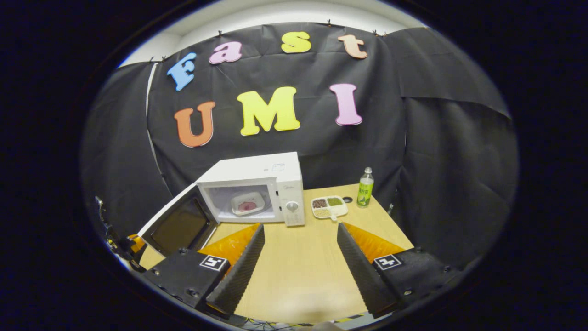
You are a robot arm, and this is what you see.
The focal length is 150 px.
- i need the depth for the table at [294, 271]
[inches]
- approximately 13.8 inches
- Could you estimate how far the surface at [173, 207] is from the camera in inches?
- approximately 14.1 inches
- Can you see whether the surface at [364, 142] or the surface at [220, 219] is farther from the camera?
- the surface at [364, 142]
